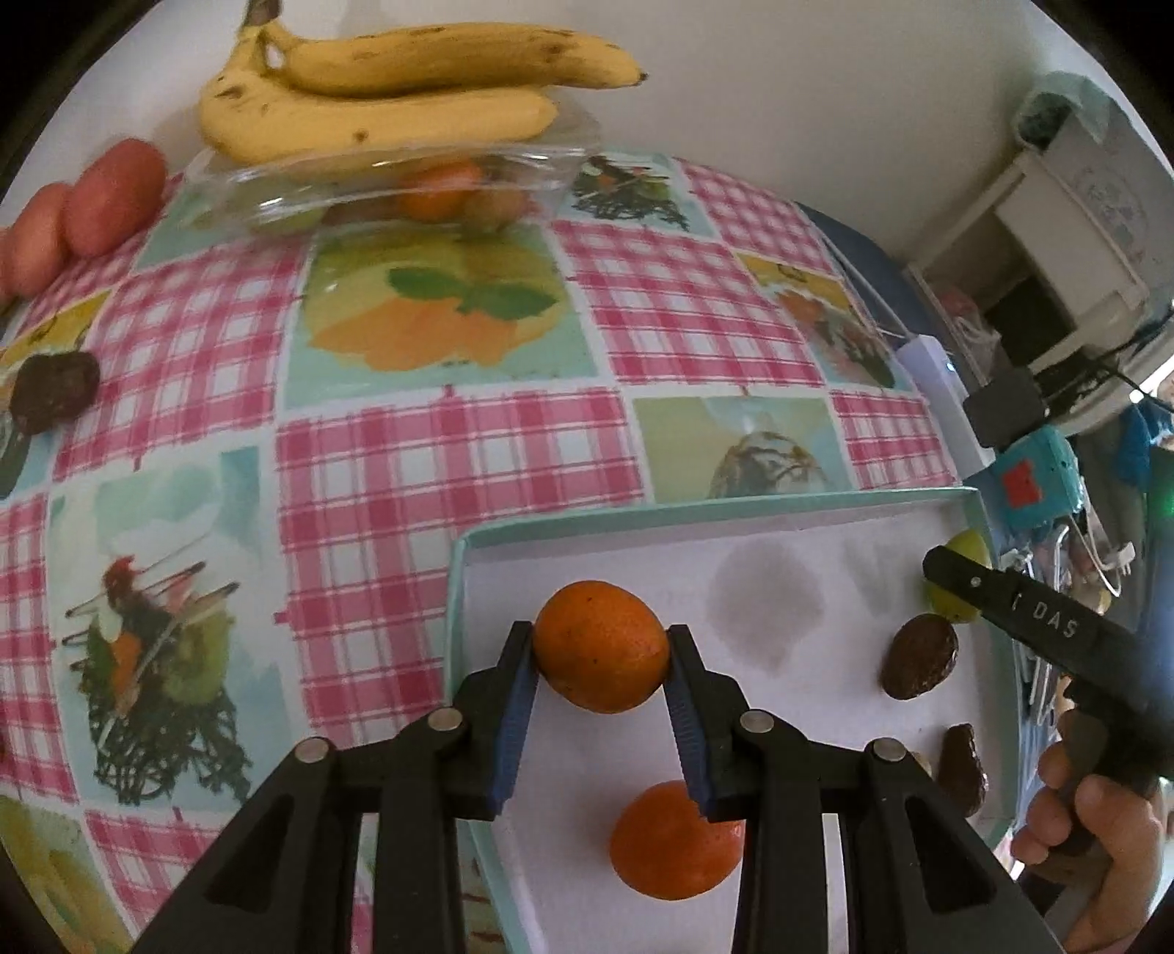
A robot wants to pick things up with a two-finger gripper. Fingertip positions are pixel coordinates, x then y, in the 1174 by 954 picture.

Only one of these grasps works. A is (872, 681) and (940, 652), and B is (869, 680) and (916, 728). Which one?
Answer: A

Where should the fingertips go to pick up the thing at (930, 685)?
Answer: [[881, 627], [927, 702]]

